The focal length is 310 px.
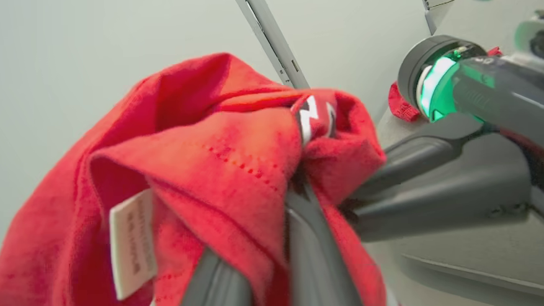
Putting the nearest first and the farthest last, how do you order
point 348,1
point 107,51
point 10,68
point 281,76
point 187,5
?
point 10,68 < point 107,51 < point 187,5 < point 281,76 < point 348,1

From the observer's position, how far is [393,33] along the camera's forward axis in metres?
1.177

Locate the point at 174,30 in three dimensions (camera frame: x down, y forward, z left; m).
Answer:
(-0.236, 0.562, 0.187)

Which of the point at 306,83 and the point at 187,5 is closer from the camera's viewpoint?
the point at 187,5

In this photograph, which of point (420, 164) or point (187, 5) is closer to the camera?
point (420, 164)

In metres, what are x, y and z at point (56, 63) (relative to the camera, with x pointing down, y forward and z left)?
(-0.133, 0.424, 0.319)

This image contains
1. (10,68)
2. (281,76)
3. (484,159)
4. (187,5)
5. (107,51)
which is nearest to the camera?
(484,159)

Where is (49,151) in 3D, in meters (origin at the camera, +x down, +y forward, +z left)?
(-0.002, 0.424, 0.326)

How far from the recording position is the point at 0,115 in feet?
1.249

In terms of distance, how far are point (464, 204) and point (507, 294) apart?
668 millimetres

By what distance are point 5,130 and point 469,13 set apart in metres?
1.031

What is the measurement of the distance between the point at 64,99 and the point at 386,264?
0.759m

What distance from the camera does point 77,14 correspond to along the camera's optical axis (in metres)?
0.440

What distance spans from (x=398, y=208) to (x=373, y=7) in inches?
45.86

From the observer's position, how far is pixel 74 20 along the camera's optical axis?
43.8cm

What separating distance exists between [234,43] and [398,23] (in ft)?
2.797

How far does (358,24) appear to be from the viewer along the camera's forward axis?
1.008m

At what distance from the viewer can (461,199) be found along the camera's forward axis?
9.8cm

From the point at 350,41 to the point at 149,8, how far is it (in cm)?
66.8

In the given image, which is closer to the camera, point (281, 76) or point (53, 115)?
point (53, 115)

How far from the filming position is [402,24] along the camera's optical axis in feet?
4.033

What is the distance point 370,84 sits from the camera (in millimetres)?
1053

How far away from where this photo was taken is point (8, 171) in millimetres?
391
